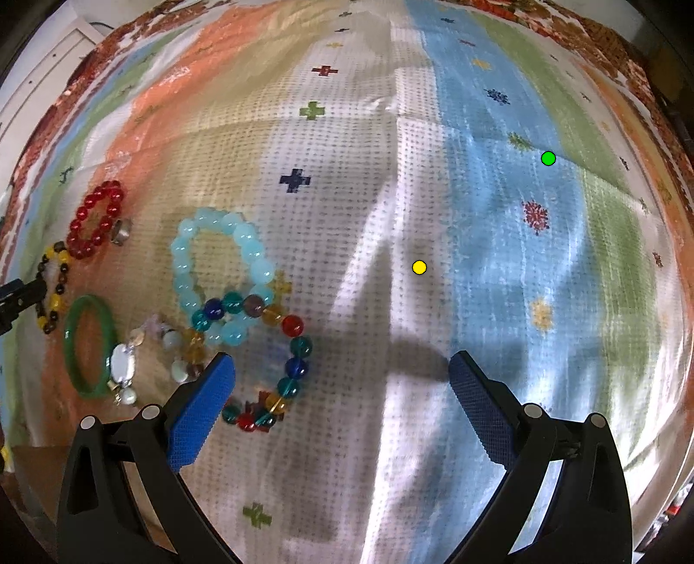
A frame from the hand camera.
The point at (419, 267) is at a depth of 12.2 cm.
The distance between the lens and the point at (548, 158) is 13.7 cm.
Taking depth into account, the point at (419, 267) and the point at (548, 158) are 14.3 cm apart.
